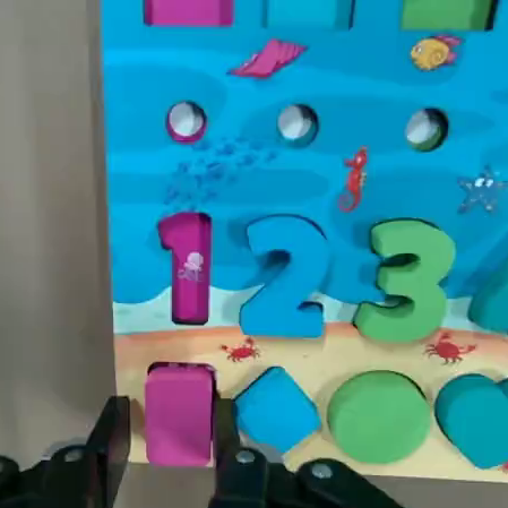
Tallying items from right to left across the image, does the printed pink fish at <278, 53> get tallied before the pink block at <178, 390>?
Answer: Yes
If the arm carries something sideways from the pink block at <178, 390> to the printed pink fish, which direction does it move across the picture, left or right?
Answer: Right
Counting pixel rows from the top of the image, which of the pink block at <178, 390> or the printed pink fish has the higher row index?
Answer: The pink block
